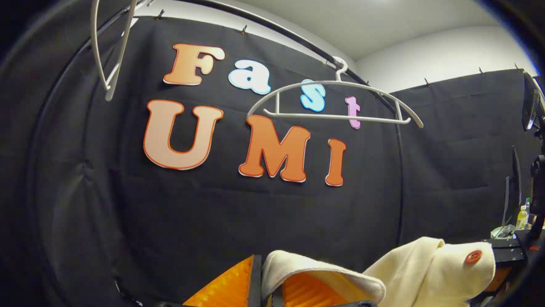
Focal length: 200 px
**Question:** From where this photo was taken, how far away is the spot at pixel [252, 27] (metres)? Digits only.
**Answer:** 1.572

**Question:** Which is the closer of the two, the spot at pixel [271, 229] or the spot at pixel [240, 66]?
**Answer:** spot at pixel [271, 229]

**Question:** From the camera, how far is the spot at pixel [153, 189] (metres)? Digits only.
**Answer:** 0.649

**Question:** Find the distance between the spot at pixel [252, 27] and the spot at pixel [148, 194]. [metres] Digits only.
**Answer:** 1.879

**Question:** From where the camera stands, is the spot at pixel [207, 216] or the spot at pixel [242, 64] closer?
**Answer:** spot at pixel [207, 216]

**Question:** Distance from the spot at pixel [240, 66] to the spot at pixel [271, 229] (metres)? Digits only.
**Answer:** 0.948

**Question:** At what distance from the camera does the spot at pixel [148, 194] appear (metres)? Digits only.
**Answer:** 0.637

